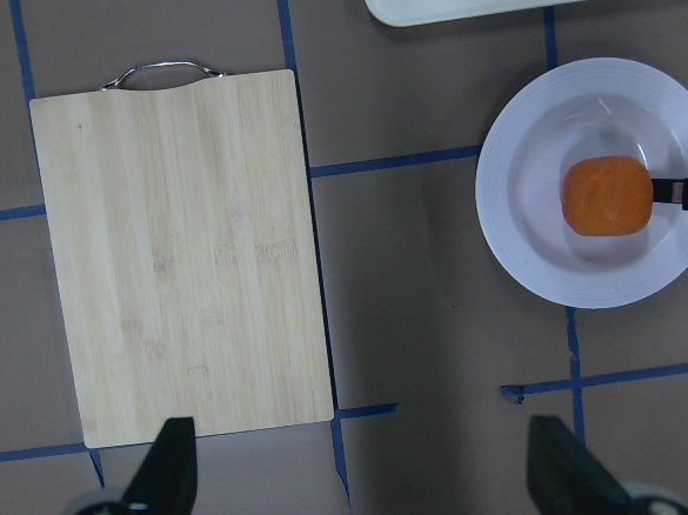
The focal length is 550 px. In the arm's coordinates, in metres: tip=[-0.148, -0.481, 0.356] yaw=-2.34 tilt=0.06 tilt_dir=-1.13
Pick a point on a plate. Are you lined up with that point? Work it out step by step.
Plate: pixel (589, 108)
Where the gripper would land: (323, 272)
Gap right in the picture ~ 0.244 m
Gap up in the picture ~ 0.145 m
Picture right, in the arm's axes = (cos(yaw), sin(yaw)) = (cos(-2.34), sin(-2.34)) = (-0.696, -0.718)
Picture up, in the arm's axes = (-sin(yaw), cos(yaw)) = (0.718, -0.696)
Move = gap right * picture right + gap up * picture up = 0.244 * (-0.696, -0.718) + 0.145 * (0.718, -0.696) = (-0.066, -0.276) m
New position = tip + move = (-0.148, -0.481) + (-0.066, -0.276) = (-0.214, -0.757) m
Distance to move = sqrt((-0.066)**2 + (-0.276)**2) = 0.284 m
Lined up (within 0.02 m)? 0.284 >= 0.02, so no
